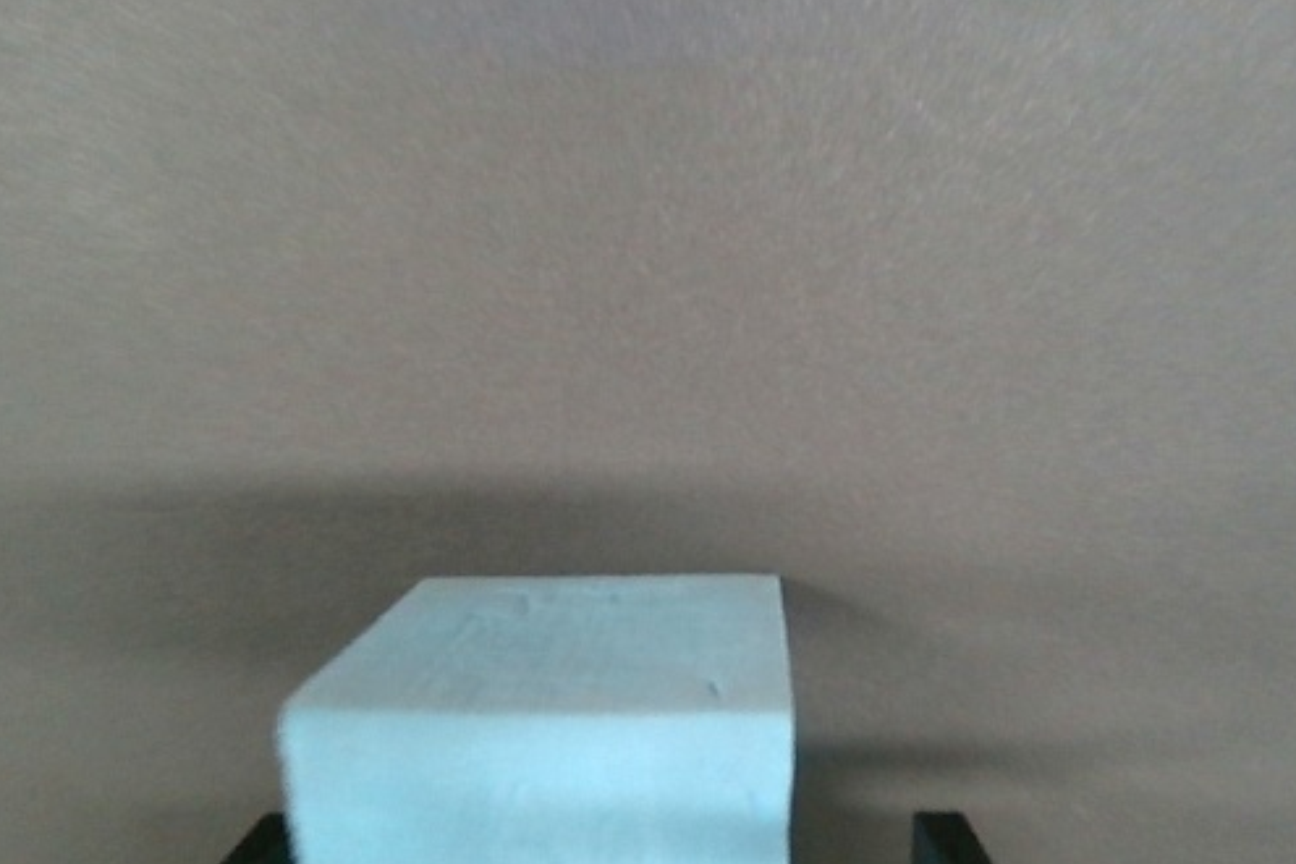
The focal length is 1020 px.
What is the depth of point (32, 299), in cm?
16.7
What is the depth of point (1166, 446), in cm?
16.1
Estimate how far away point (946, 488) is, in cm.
16.4
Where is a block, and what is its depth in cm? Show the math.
Pixel: (540, 768)
Endpoints: (298, 851), (788, 844)
Span in the image = √((788 - 298)² + (851 - 844)²) = 490 px
Real span ≈ 5.6 cm
Depth = focal length × real span / span in the image = 1020 × 5.6 / 490 = 11.7 cm
